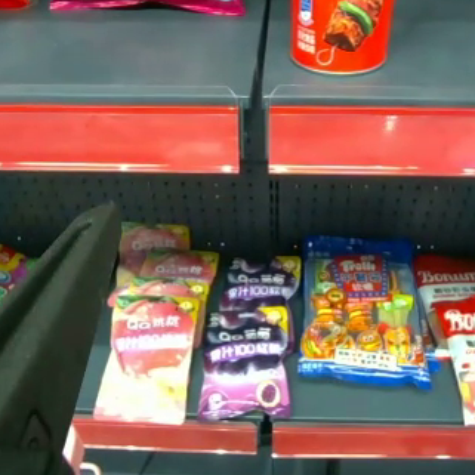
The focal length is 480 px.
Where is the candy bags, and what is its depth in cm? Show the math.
Position in the image: (244, 355)
Edge pixels: (205, 334), (294, 341)
Apparent size = sqrt((294 - 205)^2 + (341 - 334)^2) = 89 px
Actual size ≈ 11.7 cm
Depth = focal length * actual size / apparent size = 480 * 11.7 / 89 = 63.1 cm
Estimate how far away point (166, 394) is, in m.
0.58
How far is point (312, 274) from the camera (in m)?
0.68
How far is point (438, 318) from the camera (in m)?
0.63
